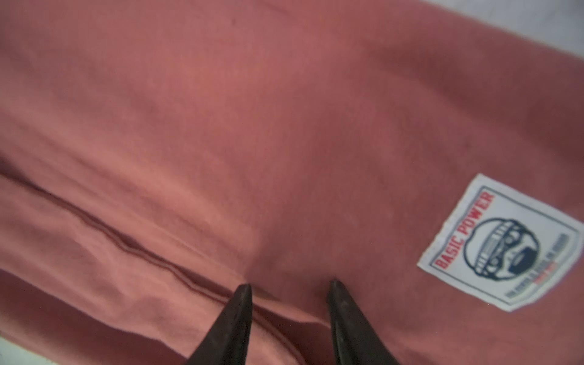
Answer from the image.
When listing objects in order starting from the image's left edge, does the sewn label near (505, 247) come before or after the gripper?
after
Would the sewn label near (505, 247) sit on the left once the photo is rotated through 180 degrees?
yes
